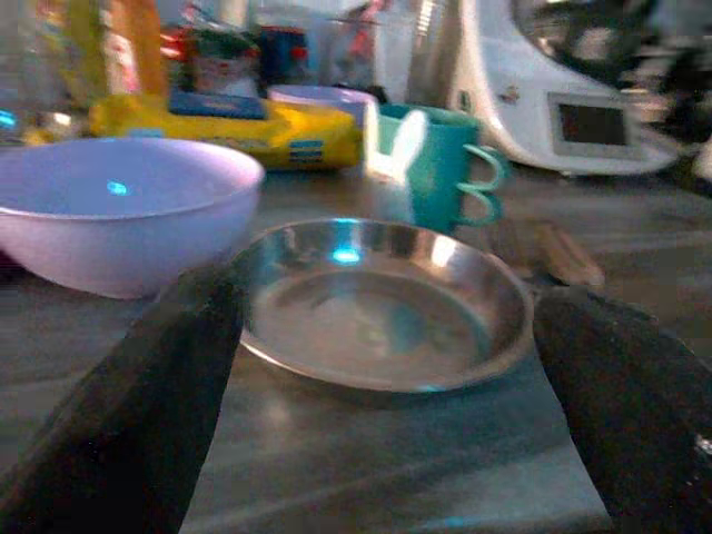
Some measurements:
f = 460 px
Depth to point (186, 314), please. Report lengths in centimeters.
7.2 centimeters

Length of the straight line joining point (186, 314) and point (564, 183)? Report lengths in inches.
19.8 inches

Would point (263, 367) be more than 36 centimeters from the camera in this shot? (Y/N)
N

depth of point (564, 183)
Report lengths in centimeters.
49.5 centimeters

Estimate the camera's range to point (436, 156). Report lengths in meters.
0.279 meters

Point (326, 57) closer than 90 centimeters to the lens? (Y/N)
Y

